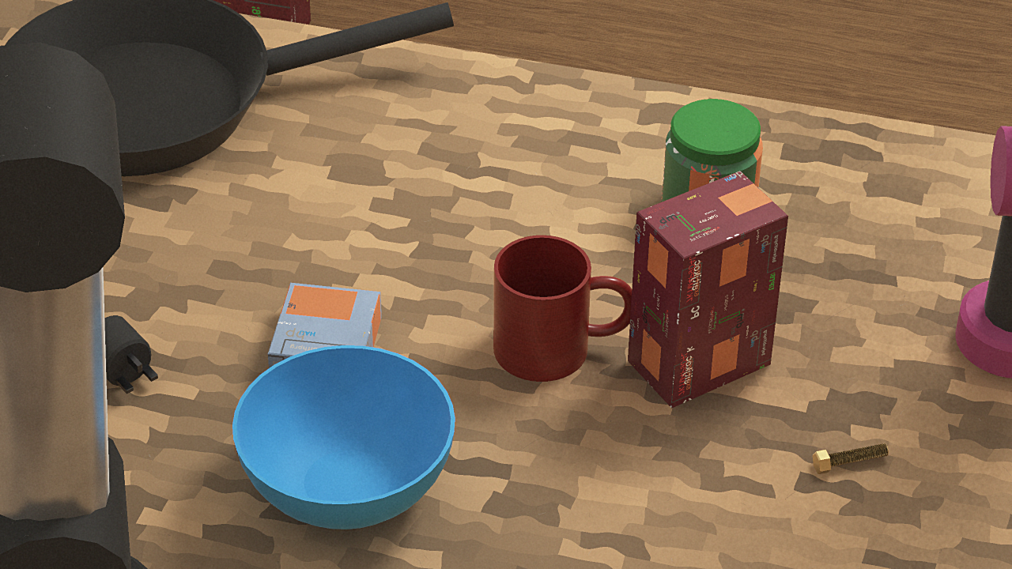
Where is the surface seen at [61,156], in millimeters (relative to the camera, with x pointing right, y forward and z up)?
(-242, 1241, 70)

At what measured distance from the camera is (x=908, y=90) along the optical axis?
335.6 cm

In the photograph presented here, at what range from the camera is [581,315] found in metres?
1.753

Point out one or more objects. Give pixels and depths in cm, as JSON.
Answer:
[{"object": "plug", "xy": [126, 354], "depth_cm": 175.0}, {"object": "mug", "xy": [552, 322], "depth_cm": 173.8}]

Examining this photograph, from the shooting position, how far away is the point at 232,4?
337.4cm

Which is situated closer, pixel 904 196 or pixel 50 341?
pixel 50 341

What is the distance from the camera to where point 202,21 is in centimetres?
208.3

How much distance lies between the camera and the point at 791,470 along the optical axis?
67.35 inches

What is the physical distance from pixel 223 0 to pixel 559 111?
144.4cm

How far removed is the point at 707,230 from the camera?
66.01 inches

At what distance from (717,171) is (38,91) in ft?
2.354

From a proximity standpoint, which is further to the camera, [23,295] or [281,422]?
[281,422]

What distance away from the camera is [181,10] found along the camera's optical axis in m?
2.088

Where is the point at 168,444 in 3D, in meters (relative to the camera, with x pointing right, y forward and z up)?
(-0.255, 1.725, -0.121)

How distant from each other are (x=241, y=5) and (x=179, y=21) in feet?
4.250

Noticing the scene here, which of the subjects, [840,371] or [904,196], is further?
[904,196]

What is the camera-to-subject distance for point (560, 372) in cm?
177.6

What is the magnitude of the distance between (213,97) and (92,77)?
28.32 inches
